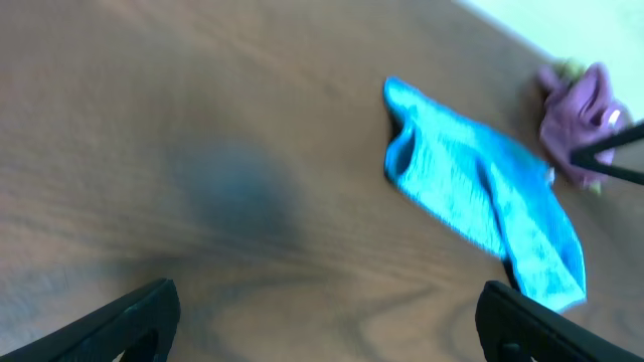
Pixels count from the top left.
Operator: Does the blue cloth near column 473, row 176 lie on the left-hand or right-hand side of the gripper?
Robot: right
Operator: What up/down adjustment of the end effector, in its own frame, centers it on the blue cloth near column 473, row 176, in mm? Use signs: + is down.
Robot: 81
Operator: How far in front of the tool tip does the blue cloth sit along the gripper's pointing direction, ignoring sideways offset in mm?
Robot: 256
